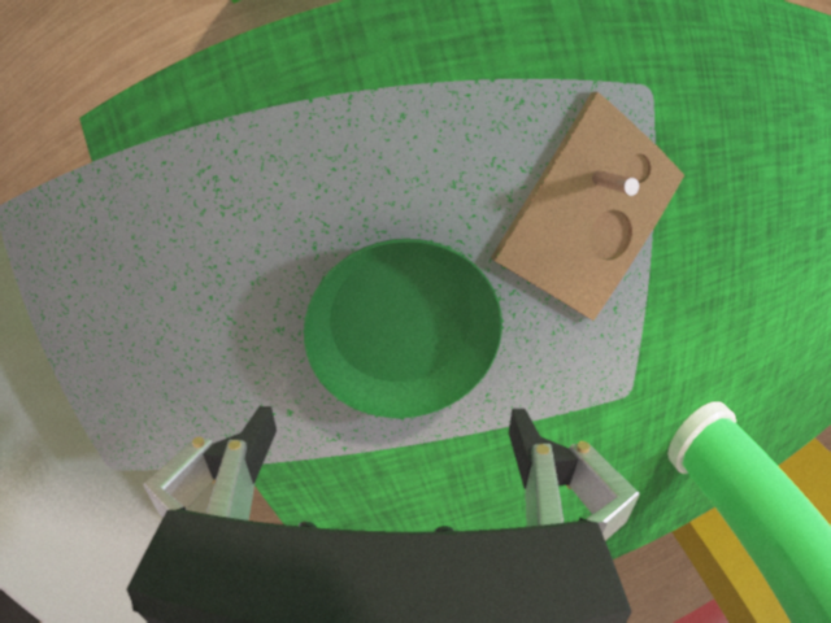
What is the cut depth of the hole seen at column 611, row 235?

5 millimetres

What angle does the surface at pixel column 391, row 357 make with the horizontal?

0 degrees

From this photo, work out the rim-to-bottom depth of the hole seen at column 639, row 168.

4 millimetres

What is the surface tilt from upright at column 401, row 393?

42 degrees

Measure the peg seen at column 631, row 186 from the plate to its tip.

38 millimetres

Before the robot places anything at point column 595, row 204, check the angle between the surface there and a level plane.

0 degrees

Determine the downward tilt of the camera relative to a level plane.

65 degrees

